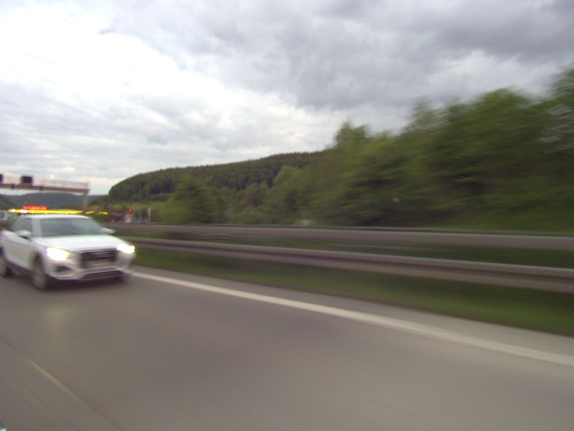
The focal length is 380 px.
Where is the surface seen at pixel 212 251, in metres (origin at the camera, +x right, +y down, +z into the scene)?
(-1.91, 0.89, 9.63)

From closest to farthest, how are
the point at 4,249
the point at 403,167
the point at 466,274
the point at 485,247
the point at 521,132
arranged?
the point at 466,274 < the point at 485,247 < the point at 4,249 < the point at 521,132 < the point at 403,167

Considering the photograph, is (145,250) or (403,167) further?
(403,167)

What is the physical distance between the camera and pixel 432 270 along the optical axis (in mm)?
6251

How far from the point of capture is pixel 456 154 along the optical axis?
3943 cm

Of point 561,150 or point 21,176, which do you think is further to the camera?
point 21,176

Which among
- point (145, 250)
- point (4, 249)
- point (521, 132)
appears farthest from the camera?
point (521, 132)

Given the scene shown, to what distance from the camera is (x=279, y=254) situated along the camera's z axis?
26.9 feet

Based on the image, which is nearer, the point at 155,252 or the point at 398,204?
the point at 155,252

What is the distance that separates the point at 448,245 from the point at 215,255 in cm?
601

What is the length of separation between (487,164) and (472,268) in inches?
1340

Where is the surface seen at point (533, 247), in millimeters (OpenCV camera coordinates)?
(3737, 464, 5957)

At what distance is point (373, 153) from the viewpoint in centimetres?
4058

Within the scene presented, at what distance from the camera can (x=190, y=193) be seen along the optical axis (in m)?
63.9

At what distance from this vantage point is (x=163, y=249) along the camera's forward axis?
1181 cm

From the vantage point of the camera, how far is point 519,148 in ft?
111

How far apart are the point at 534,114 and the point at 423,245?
33.0 meters

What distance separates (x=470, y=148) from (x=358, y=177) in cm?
1081

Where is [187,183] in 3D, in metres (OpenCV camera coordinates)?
(-16.66, -5.26, 63.00)

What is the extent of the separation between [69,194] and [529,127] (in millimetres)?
62013

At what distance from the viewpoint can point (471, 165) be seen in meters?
35.8

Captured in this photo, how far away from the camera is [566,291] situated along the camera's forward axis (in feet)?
19.2

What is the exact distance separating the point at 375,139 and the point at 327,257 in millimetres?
41353
